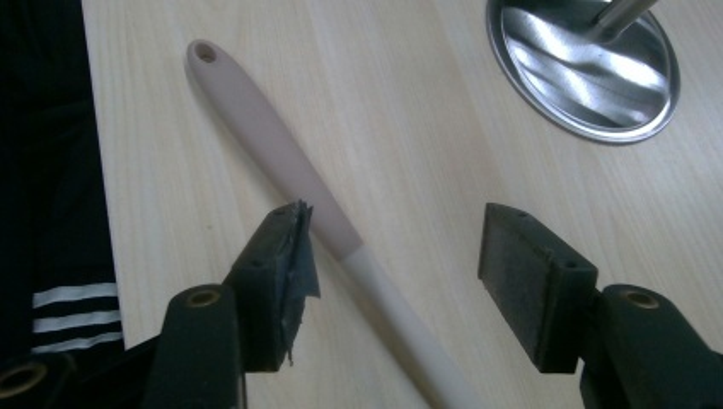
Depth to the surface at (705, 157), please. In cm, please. The surface at (705, 157) sits 24.6 cm from the camera.
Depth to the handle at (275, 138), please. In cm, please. The handle at (275, 138) sits 17.7 cm from the camera.
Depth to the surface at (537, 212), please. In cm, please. The surface at (537, 212) sits 20.5 cm from the camera.
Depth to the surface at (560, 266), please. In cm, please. The surface at (560, 266) sits 6.9 cm from the camera.
